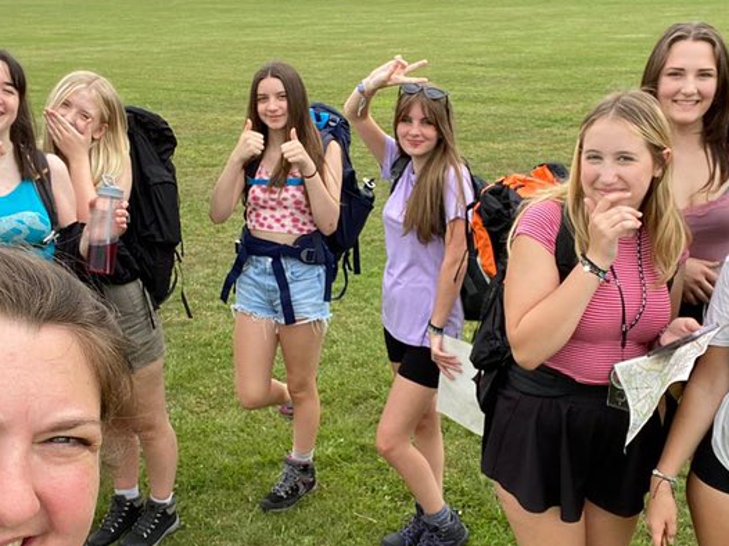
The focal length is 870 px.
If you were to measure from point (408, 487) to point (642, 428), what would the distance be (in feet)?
7.49

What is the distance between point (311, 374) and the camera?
473cm

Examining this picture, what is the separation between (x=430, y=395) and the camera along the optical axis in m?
4.10

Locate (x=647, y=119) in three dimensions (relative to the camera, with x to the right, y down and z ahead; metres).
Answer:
(0.90, -0.48, 2.75)

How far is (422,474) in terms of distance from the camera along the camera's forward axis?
428 cm

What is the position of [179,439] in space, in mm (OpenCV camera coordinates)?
(-1212, 1098, 5683)

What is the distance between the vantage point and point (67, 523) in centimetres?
128

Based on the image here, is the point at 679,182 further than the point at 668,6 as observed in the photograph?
No

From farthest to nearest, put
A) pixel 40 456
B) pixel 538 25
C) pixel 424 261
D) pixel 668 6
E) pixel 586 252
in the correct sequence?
pixel 668 6 → pixel 538 25 → pixel 424 261 → pixel 586 252 → pixel 40 456

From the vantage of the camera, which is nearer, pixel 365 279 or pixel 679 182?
pixel 679 182

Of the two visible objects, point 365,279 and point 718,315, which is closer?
point 718,315

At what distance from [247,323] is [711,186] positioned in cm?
238

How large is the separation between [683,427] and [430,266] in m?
1.60

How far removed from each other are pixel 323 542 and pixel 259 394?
86cm

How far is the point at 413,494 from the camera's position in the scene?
14.6ft

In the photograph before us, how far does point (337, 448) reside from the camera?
553 cm

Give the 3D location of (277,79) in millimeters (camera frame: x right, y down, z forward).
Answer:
(-435, -972, 4423)

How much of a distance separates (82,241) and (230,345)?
3297mm

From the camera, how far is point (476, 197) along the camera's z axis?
3889 mm

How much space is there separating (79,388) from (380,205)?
9618 mm

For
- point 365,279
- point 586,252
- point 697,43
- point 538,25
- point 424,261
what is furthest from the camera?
point 538,25

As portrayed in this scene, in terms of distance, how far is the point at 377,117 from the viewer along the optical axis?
16.4m

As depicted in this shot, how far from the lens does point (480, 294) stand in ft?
12.7
